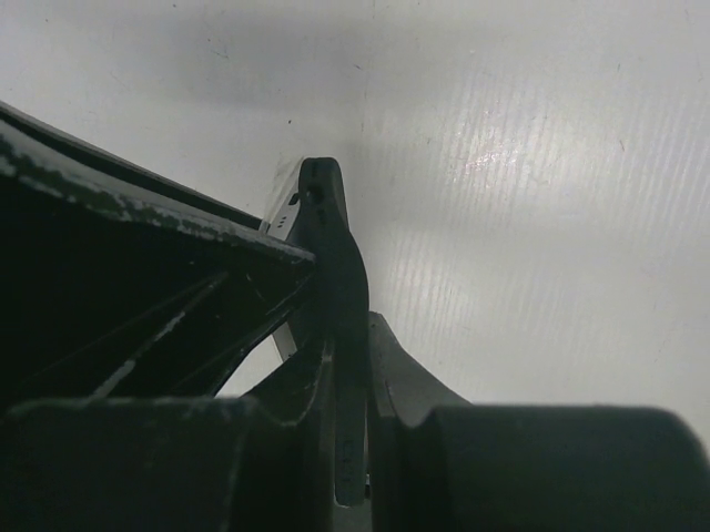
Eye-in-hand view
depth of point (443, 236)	227 mm
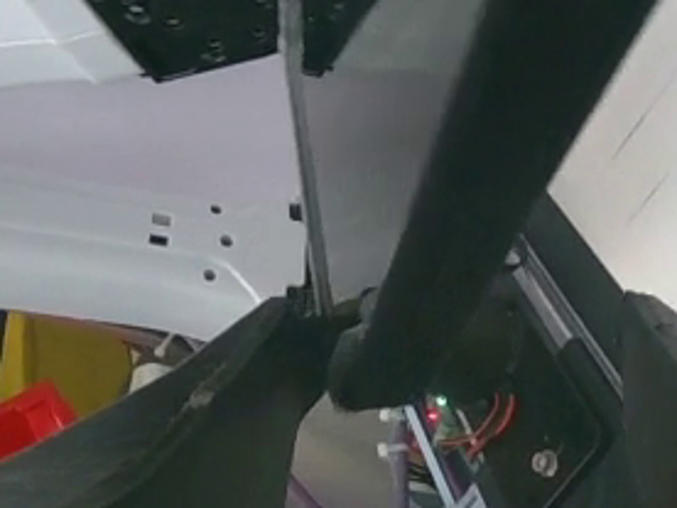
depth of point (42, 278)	414 mm
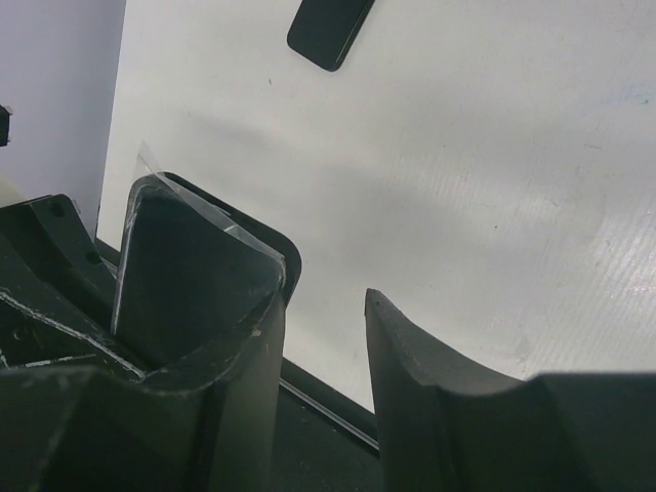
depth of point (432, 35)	316 mm
